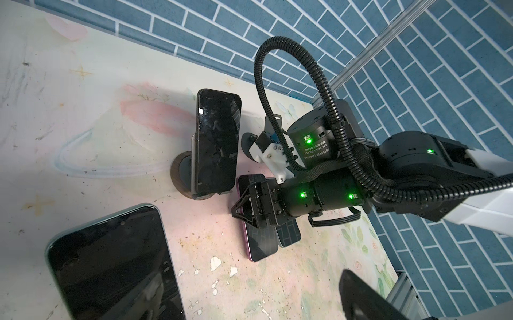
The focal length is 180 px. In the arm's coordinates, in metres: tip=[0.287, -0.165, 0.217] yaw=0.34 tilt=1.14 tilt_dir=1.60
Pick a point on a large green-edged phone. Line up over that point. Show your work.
Large green-edged phone: at (111, 263)
Where the gripper would land: (179, 290)
Error right in the image ≈ -0.063 m
Error up in the image ≈ 0.015 m
Image right, in the arm's axes = (cos(yaw), sin(yaw)) = (cos(0.34), sin(0.34)) = (0.943, 0.333)
Image up, in the arm's axes = (-sin(yaw), cos(yaw)) = (-0.333, 0.943)
Move = error right * image right + error up * image up = -0.063 * (0.943, 0.333) + 0.015 * (-0.333, 0.943) = (-0.064, -0.007) m
Goal = tip + move = (0.287, -0.165) + (-0.064, -0.007) = (0.223, -0.172) m
Length of the move = sqrt((-0.064)^2 + (-0.007)^2) = 0.064 m
Lined up to begin with (within 0.02 m)? 0.064 >= 0.02, so no
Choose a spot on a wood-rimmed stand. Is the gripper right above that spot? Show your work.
Wood-rimmed stand: at (177, 180)
Where the gripper would land: (179, 290)
Error right in the image ≈ -0.013 m
Error up in the image ≈ 0.155 m
Image right, in the arm's axes = (cos(yaw), sin(yaw)) = (cos(0.34), sin(0.34)) = (0.943, 0.333)
Image up, in the arm's axes = (-sin(yaw), cos(yaw)) = (-0.333, 0.943)
Move = error right * image right + error up * image up = -0.013 * (0.943, 0.333) + 0.155 * (-0.333, 0.943) = (-0.064, 0.142) m
Goal = tip + move = (0.287, -0.165) + (-0.064, 0.142) = (0.223, -0.023) m
Length of the move = sqrt((-0.064)^2 + 0.142^2) = 0.156 m
Lined up (within 0.02 m)? 0.156 >= 0.02, so no
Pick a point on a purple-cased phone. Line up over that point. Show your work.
Purple-cased phone: at (259, 243)
Where the gripper would land: (179, 290)
Error right in the image ≈ 0.154 m
Error up in the image ≈ 0.076 m
Image right, in the arm's axes = (cos(yaw), sin(yaw)) = (cos(0.34), sin(0.34)) = (0.943, 0.333)
Image up, in the arm's axes = (-sin(yaw), cos(yaw)) = (-0.333, 0.943)
Move = error right * image right + error up * image up = 0.154 * (0.943, 0.333) + 0.076 * (-0.333, 0.943) = (0.120, 0.123) m
Goal = tip + move = (0.287, -0.165) + (0.120, 0.123) = (0.407, -0.042) m
Length of the move = sqrt(0.120^2 + 0.123^2) = 0.172 m
Lined up to begin with (within 0.02 m)? 0.172 >= 0.02, so no
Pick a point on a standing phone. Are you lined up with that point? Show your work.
Standing phone: at (217, 144)
Where the gripper would land: (179, 290)
Error right in the image ≈ 0.017 m
Error up in the image ≈ 0.181 m
Image right, in the arm's axes = (cos(yaw), sin(yaw)) = (cos(0.34), sin(0.34)) = (0.943, 0.333)
Image up, in the arm's axes = (-sin(yaw), cos(yaw)) = (-0.333, 0.943)
Move = error right * image right + error up * image up = 0.017 * (0.943, 0.333) + 0.181 * (-0.333, 0.943) = (-0.044, 0.176) m
Goal = tip + move = (0.287, -0.165) + (-0.044, 0.176) = (0.243, 0.011) m
Length of the move = sqrt((-0.044)^2 + 0.176^2) = 0.181 m
Lined up (within 0.02 m)? 0.181 >= 0.02, so no
